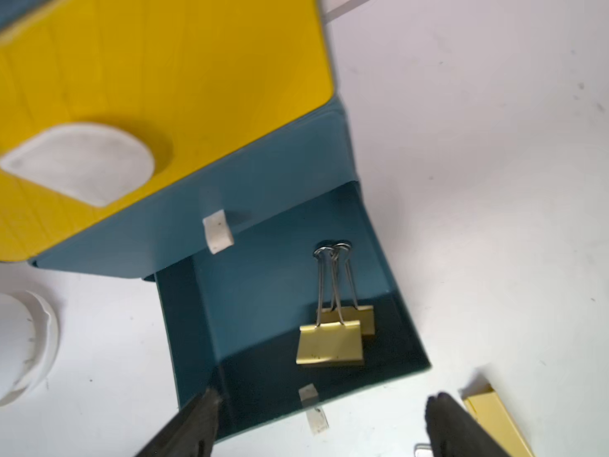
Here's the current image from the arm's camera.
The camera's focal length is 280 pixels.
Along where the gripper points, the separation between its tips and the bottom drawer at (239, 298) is 16.4 centimeters.
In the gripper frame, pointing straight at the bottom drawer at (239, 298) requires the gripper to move down.
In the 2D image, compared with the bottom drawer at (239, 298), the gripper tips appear lower.
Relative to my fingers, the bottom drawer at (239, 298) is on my left.
